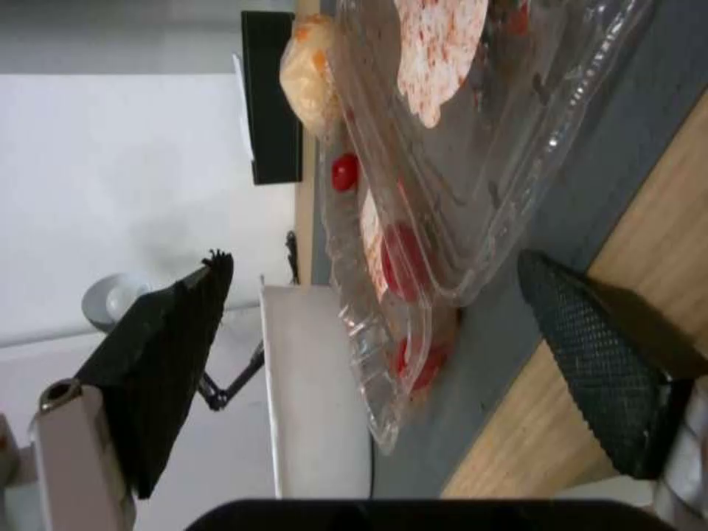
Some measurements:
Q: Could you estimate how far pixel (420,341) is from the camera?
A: 0.156 metres
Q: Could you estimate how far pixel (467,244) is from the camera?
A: 0.148 metres
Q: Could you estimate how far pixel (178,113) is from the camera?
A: 0.740 metres
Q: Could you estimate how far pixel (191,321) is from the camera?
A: 0.099 metres
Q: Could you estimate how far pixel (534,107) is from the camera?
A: 0.112 metres
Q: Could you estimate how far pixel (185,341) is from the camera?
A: 0.096 metres
